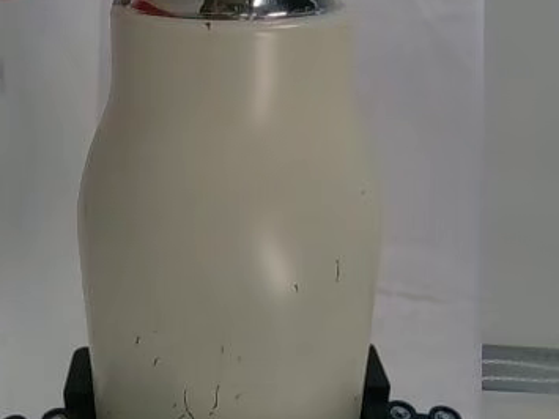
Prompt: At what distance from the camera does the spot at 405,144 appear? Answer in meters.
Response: 0.514 meters

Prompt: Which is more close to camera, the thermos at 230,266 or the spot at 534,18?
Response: The thermos at 230,266

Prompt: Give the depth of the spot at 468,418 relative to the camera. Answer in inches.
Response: 20.8 inches

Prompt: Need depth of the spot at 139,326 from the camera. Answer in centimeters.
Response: 13.1 centimeters

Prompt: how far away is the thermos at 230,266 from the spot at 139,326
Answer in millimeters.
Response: 26 millimeters

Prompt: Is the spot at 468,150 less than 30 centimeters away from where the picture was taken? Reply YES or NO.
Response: NO

